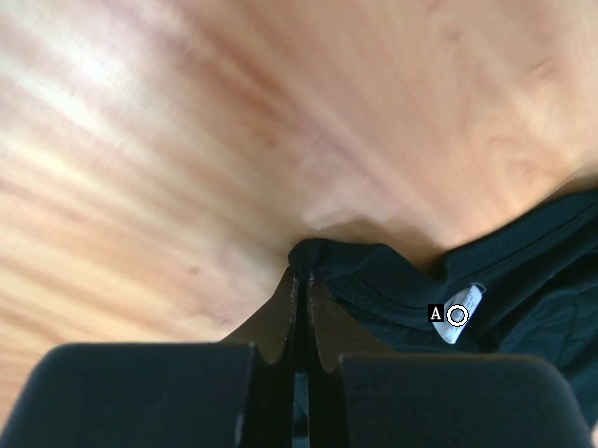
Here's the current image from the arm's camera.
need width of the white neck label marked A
0.014 m
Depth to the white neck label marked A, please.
0.175 m
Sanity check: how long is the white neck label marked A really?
0.030 m
